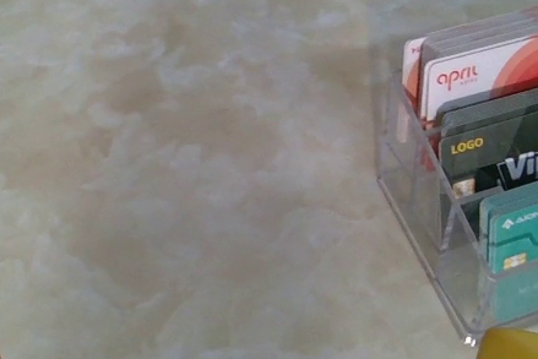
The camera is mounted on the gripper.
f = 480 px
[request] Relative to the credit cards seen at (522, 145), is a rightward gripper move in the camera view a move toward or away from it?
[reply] toward
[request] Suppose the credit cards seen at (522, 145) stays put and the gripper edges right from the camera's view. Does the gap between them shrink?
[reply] yes
